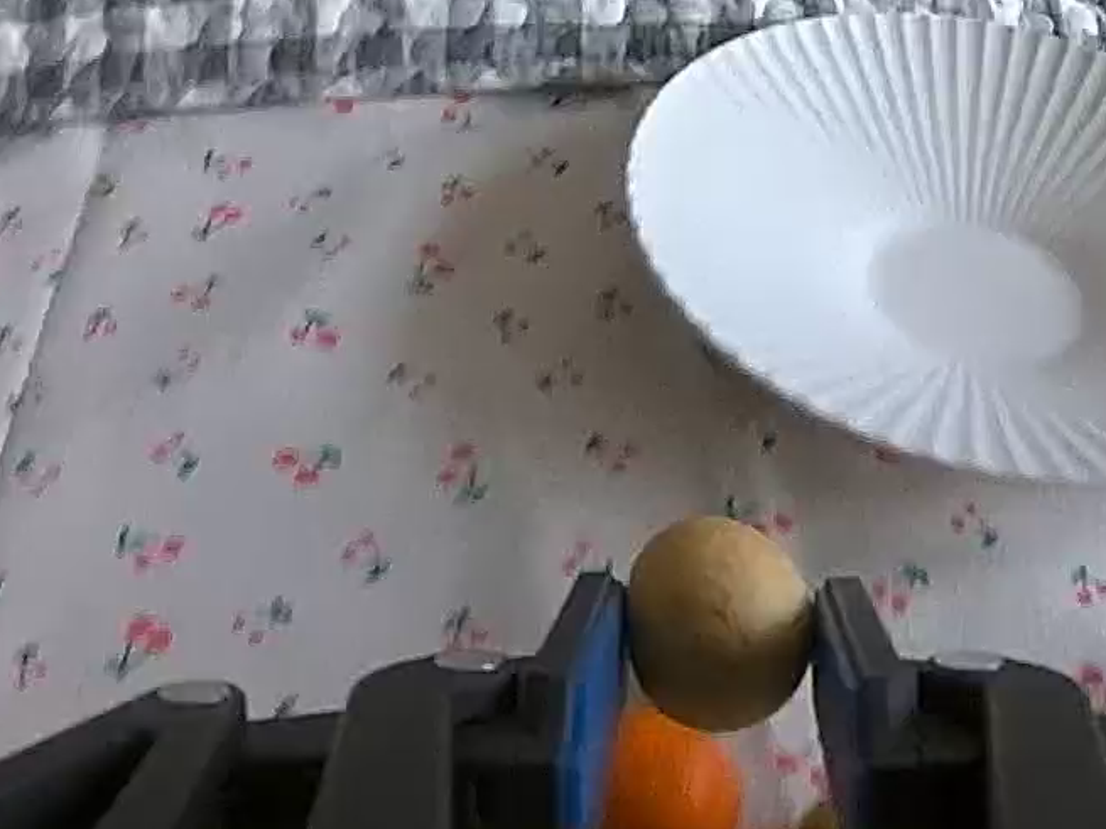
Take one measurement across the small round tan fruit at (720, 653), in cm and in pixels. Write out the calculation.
Physical span ≈ 2.5 cm
Edge pixels: (720, 517), (720, 731)
Apparent span = 731 − 517 = 214 px
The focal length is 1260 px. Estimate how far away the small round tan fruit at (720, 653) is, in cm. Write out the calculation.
Distance from the camera = focal length × physical span ÷ apparent span = 1260 × 2.5 ÷ 214 = 14.7 cm
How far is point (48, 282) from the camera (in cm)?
35.3
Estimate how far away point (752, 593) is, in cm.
13.7
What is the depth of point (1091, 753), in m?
0.086
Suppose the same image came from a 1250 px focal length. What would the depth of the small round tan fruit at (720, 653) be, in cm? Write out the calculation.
Distance from the camera = focal length × physical span ÷ apparent span = 1250 × 2.5 ÷ 214 = 14.6 cm
